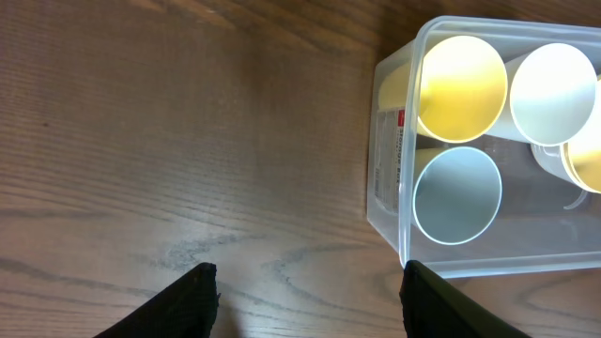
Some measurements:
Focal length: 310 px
Q1. Left or right of the gripper: the container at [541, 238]?
A1. Right.

Q2. Left or right of the gripper: the white cup at [457, 187]?
A2. Right.

Q3. Left or right of the gripper: the round yellow cup at [464, 75]?
A3. Right.

Q4. tell me up or down in the wrist image to point at the round yellow cup at [464, 75]
A4. Up.

Q5. How much reach is still needed along the approach axis to get level with the container?
A5. 8.7 in.

